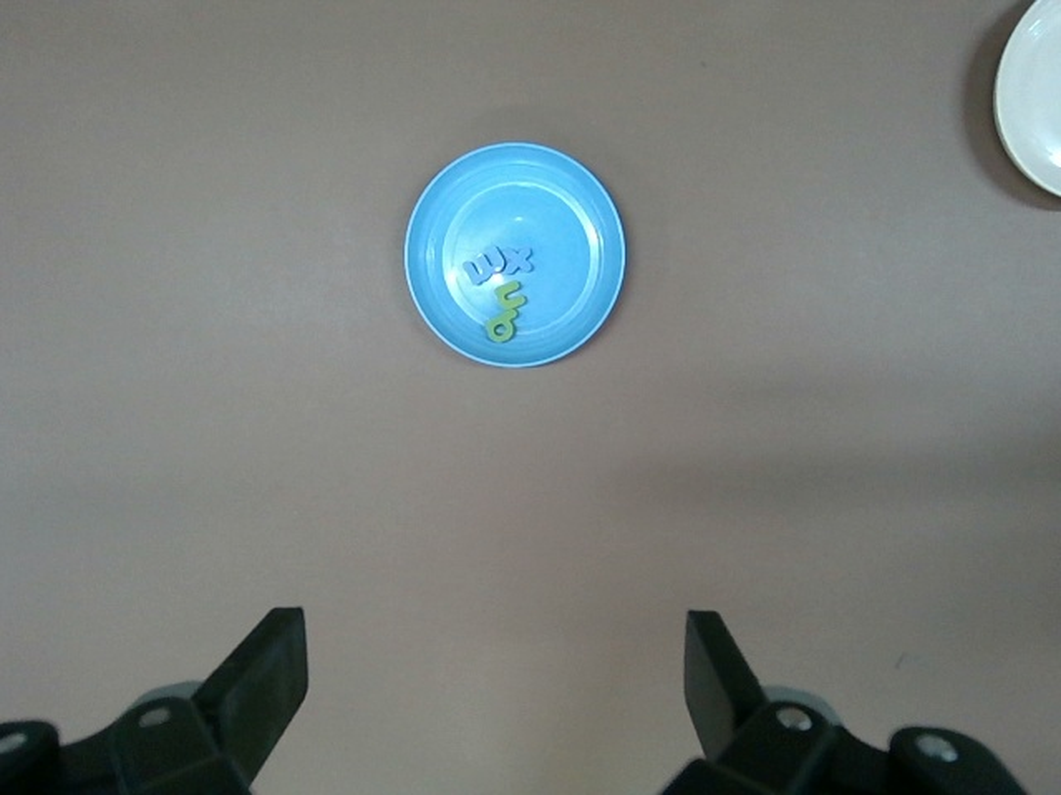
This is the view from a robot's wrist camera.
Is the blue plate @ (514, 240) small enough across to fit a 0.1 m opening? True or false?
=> false
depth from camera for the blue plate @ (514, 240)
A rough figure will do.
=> 0.59 m
